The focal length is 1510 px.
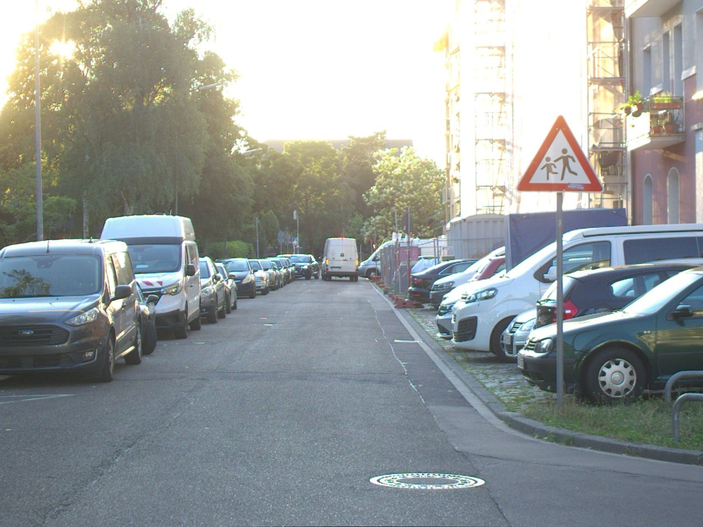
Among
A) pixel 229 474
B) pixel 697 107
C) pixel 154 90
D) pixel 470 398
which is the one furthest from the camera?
pixel 154 90

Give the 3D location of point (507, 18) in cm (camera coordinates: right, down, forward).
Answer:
(675, -1051, 6498)

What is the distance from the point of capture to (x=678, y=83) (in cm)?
3958

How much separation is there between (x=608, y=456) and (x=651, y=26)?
32600 mm

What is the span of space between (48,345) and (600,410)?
6.86 metres

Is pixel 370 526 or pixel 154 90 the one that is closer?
pixel 370 526

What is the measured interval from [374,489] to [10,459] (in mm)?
3209

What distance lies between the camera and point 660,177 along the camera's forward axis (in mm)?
42039

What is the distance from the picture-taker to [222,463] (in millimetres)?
11307

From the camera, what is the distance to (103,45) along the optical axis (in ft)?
199

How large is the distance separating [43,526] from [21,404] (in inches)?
297

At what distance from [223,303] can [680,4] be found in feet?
44.7

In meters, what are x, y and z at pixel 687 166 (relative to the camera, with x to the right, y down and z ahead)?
(8.59, -2.46, 38.40)

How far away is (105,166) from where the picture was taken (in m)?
63.2

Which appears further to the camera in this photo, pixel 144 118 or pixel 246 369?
pixel 144 118

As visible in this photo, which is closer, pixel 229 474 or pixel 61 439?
pixel 229 474

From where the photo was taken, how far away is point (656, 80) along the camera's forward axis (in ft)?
140

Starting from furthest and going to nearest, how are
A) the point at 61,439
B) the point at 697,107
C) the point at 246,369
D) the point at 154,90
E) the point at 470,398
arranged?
the point at 154,90, the point at 697,107, the point at 246,369, the point at 470,398, the point at 61,439

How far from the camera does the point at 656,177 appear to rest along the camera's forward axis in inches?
1676

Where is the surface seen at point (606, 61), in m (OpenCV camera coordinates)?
(7.28, -5.73, 42.84)

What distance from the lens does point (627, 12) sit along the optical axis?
43.2 meters

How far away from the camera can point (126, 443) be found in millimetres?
12544

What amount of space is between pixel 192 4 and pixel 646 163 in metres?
27.8
